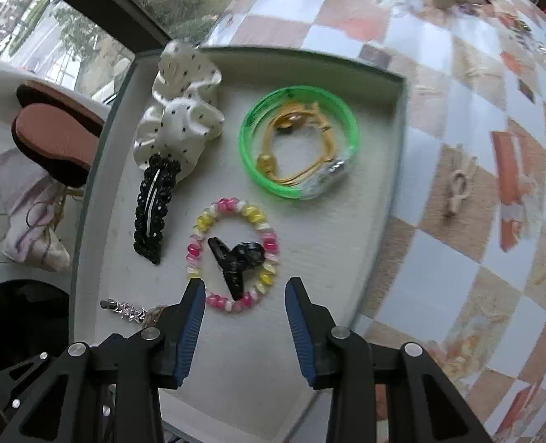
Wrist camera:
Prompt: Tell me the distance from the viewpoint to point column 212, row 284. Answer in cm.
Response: About 16.9 cm

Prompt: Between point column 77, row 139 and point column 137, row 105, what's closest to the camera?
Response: Point column 137, row 105

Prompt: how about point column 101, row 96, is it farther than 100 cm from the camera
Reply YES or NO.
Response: YES

